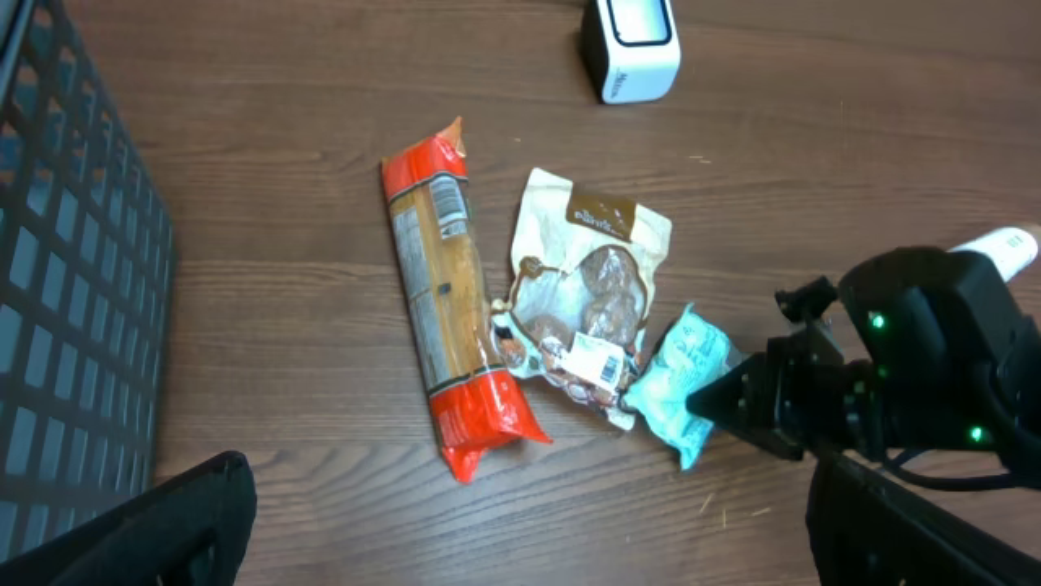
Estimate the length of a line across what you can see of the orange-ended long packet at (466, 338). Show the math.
Actual size ≈ 26.9 cm
Opposite edges: (413, 146), (496, 446)
Apparent size = √((496 - 413)² + (446 - 146)²) = 311 px
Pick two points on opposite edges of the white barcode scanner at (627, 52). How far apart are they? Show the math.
Actual size ≈ 11.2 cm
Opposite edges: (581, 52), (679, 52)
Apparent size = 679 - 581 = 98 px
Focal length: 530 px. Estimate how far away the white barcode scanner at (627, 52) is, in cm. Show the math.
Distance = focal length · actual size / apparent size = 530 · 11.2 / 98 = 60.6 cm
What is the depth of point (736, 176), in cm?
60.1
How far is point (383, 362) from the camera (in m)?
0.440
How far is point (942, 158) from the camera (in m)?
0.686
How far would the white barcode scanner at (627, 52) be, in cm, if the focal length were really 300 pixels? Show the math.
Distance = focal length · actual size / apparent size = 300 · 11.2 / 98 = 34.3 cm
